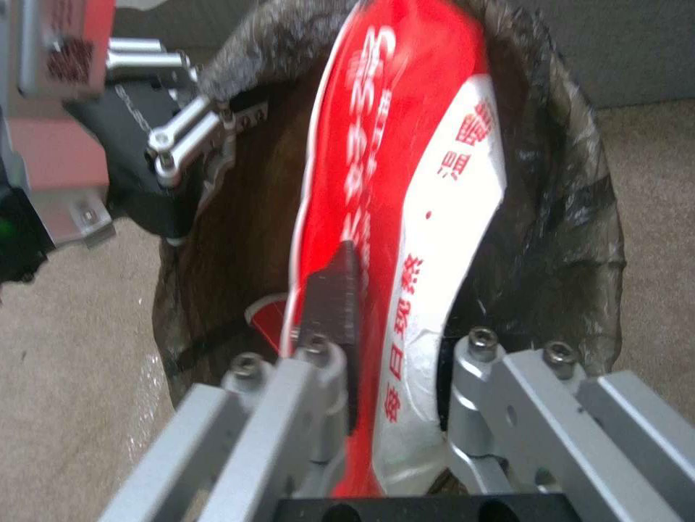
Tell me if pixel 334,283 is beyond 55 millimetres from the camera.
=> yes
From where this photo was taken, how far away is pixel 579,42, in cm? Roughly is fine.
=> about 34 centimetres
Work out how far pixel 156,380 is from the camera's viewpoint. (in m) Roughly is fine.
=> about 0.48 metres
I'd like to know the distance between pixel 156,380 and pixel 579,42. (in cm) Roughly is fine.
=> about 58 centimetres
